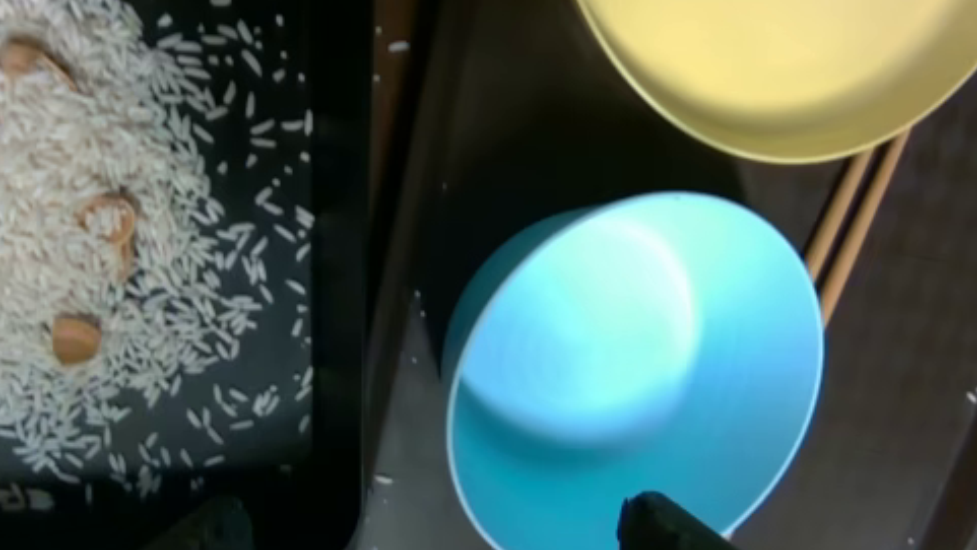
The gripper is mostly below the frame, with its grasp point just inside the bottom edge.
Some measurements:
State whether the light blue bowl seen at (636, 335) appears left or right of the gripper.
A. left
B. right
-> B
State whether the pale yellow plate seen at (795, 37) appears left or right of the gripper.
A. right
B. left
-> A
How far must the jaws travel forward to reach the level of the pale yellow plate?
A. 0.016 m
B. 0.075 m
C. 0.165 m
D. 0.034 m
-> C
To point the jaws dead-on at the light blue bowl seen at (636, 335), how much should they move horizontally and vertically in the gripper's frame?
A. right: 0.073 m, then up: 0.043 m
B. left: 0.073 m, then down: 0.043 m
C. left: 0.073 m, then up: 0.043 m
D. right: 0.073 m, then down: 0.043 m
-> D
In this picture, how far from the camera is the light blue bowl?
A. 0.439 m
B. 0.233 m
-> B
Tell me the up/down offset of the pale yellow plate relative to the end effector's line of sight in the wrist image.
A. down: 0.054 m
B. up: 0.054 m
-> B
